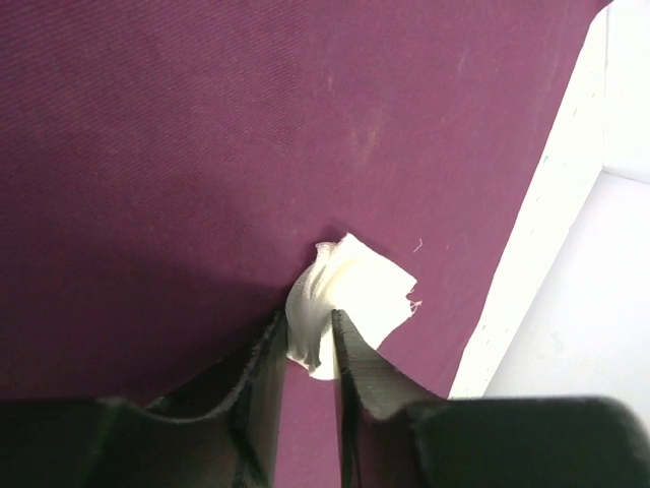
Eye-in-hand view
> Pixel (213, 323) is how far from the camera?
11.8 centimeters.
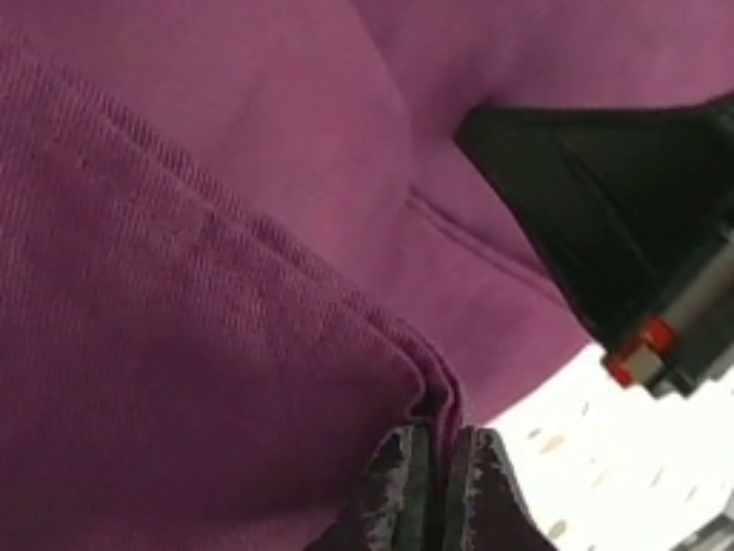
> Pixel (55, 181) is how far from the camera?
14.9 centimeters.
